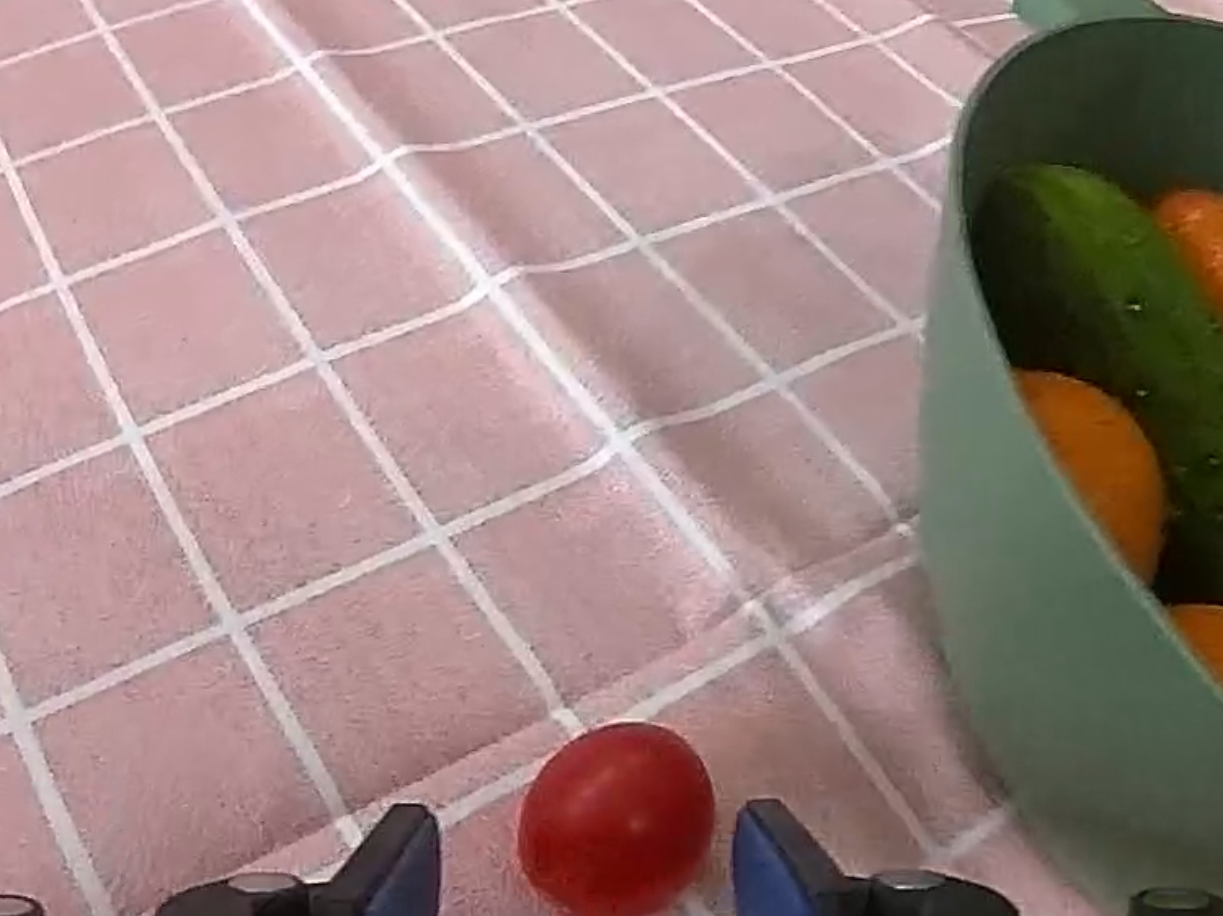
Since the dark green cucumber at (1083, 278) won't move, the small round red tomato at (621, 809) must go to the right in the image to meet it.
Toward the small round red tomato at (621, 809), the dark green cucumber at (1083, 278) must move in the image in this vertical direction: down.
